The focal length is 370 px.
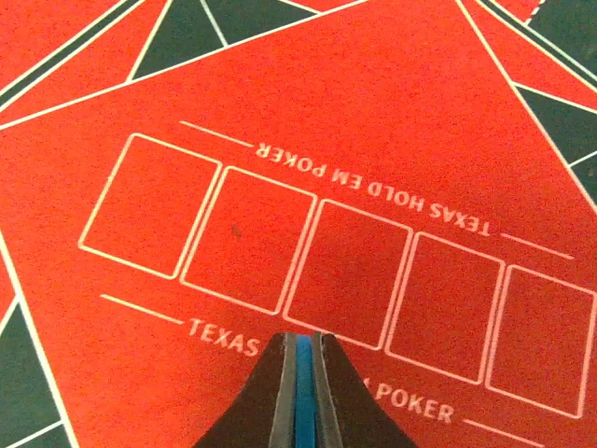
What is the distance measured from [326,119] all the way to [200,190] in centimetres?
5.5

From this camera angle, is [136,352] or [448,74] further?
[448,74]

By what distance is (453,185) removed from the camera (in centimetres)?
14.0

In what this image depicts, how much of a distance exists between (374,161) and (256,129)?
0.047 m

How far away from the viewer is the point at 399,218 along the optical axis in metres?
0.136

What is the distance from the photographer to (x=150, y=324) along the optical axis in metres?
0.120

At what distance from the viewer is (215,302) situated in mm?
124

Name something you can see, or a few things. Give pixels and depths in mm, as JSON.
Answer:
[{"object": "red card boxes", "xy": [345, 271], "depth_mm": 130}, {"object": "thin blue button", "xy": [304, 392], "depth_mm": 81}]

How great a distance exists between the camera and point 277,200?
0.437 feet

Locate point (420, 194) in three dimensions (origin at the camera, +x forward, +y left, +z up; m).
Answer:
(0.138, -0.047, 0.011)

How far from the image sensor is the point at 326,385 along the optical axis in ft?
0.221

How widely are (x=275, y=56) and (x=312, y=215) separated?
6.7 centimetres

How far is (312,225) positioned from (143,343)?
0.070 m

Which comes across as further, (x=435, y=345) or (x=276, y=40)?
(x=276, y=40)

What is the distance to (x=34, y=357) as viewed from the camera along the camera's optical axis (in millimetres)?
115

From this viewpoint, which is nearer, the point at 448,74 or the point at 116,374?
the point at 116,374

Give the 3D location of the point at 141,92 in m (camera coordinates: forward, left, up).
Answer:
(0.138, 0.059, 0.050)

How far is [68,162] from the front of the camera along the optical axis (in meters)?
0.129
